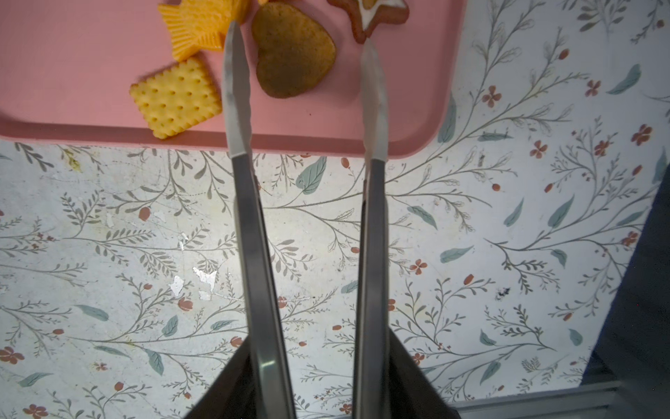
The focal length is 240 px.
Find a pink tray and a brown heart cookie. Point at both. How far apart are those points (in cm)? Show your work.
Pink tray: pixel (54, 54), depth ≈ 14.0 cm
Brown heart cookie: pixel (293, 54), depth ≈ 14.2 cm
Difference in the image plane ≈ 14.4 cm
Depth difference = 14.2 - 14.0 = 0.2 cm
Distance = sqrt(difference in the image plane^2 + depth difference^2) = sqrt(14.4^2 + 0.2^2) = 14.4 cm
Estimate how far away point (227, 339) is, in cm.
21.6
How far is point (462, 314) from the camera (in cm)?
23.5
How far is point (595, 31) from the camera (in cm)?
17.0
